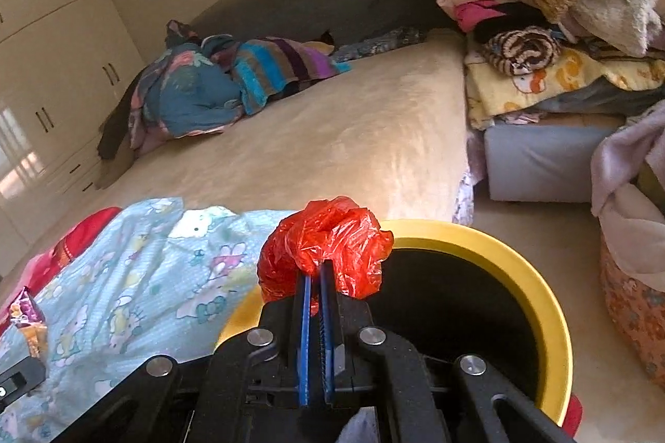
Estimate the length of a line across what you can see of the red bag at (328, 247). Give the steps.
Physical size ≈ 5.7 cm
Edge pixels: (260, 250), (393, 246)
Size in pixels = √((393 − 260)² + (250 − 246)²) = 133 px
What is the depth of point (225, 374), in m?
0.065
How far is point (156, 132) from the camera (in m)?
1.486
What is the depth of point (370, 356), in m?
0.073
